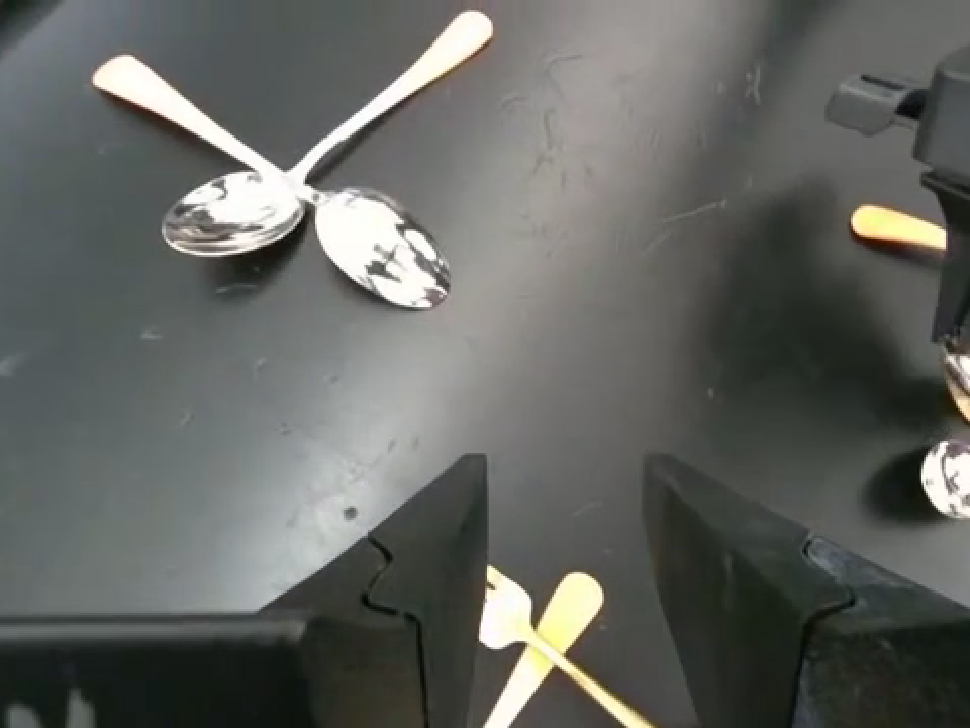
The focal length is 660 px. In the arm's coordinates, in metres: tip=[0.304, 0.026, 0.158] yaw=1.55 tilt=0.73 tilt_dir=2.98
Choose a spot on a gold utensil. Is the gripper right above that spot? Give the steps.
Gold utensil: at (552, 615)
Spot straight below the gripper: (482, 565)
Offset right in the image ≈ 0.027 m
Offset up in the image ≈ -0.019 m
Image right, in the arm's axes = (cos(yaw), sin(yaw)) = (cos(1.55), sin(1.55)) = (0.021, 1.000)
Image up, in the arm's axes = (-sin(yaw), cos(yaw)) = (-1.000, 0.021)
Move = offset right * image right + offset up * image up = 0.027 * (0.021, 1.000) + (-0.019) * (-1.000, 0.021) = (0.020, 0.027) m
Goal = tip + move = (0.304, 0.026) + (0.020, 0.027) = (0.324, 0.053) m
Distance to move = sqrt(0.020^2 + 0.027^2) = 0.034 m
Lined up (within 0.02 m)? 0.034 >= 0.02, so no
